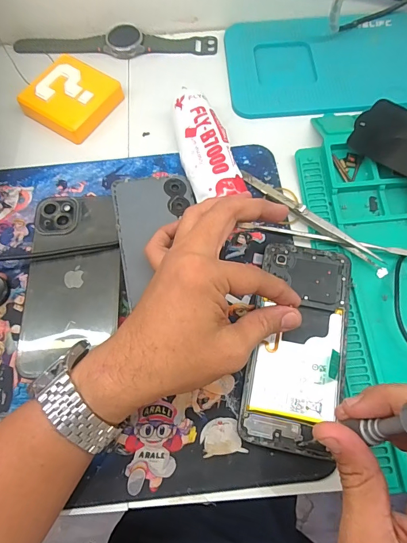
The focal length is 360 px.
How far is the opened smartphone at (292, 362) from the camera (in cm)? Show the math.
Edge pixels: (314, 249), (282, 451)
Physical size across the view ≈ 16.1 cm
Size in pixels = √((314 - 282)² + (451 - 249)²) = 205 px
Depth = focal length × physical size / size in pixels = 360 × 16.1 / 205 = 28.3 cm
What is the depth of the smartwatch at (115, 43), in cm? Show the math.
Edge pixels: (15, 42), (217, 41)
Physical size across the view ≈ 23.6 cm
Size in pixels = √((217 - 15)² + (42 - 41)²) = 202 px
Depth = focal length × physical size / size in pixels = 360 × 23.6 / 202 = 42.1 cm
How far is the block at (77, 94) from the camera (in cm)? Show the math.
Edge pixels: (96, 68), (41, 124)
Physical size across the view ≈ 8.2 cm
Size in pixels = √((96 - 41)² + (124 - 68)²) = 78 px
Depth = focal length × physical size / size in pixels = 360 × 8.2 / 78 = 37.8 cm
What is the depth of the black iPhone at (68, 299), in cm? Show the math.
Edge pixels: (57, 197), (33, 379)
Physical size across the view ≈ 15.6 cm
Size in pixels = √((57 - 33)² + (379 - 197)²) = 184 px
Depth = focal length × physical size / size in pixels = 360 × 15.6 / 184 = 30.5 cm
